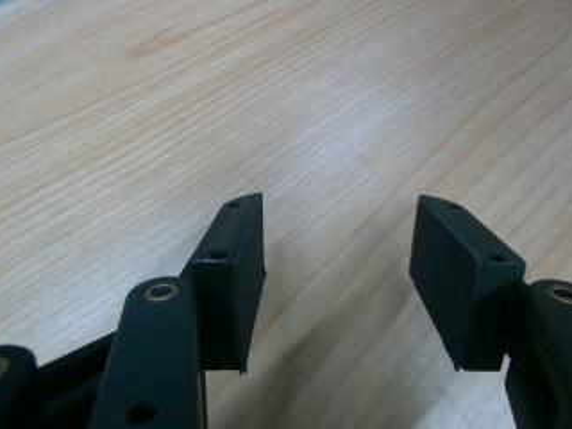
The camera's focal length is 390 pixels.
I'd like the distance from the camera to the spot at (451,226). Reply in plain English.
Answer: The picture puts the spot at (451,226) at a depth of 8 centimetres.
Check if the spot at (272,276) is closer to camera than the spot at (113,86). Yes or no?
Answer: yes
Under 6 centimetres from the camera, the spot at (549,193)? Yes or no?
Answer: no
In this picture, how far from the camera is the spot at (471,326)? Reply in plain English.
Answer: The picture puts the spot at (471,326) at a depth of 7 centimetres.
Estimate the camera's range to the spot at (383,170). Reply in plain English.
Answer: The spot at (383,170) has a depth from the camera of 13 centimetres.
